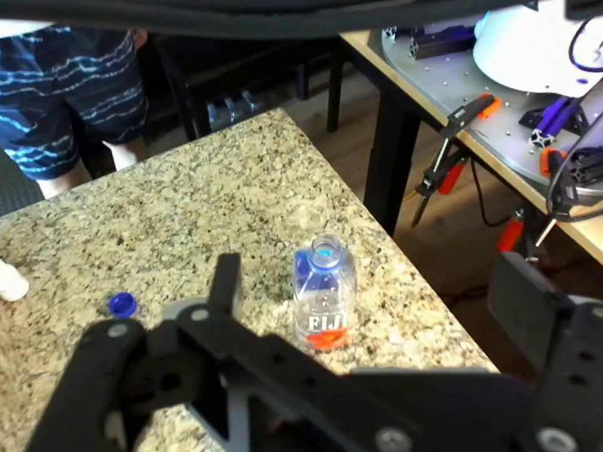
Which one's further back, point (116, 365) or point (242, 73)? Point (242, 73) is deeper.
Which is nearer in depth, point (84, 205) or point (296, 115)? Should be point (84, 205).
Please compute the straight-line distance between point (228, 24) and point (116, 365). A rough figure will do. 40 cm or so.
Which one is closer to the lens, point (286, 329) or point (178, 83), in this image? I'd say point (286, 329).
Tell me how far into the scene point (228, 24) sits, measured from the camera. A rough figure will do. 43 cm or so.
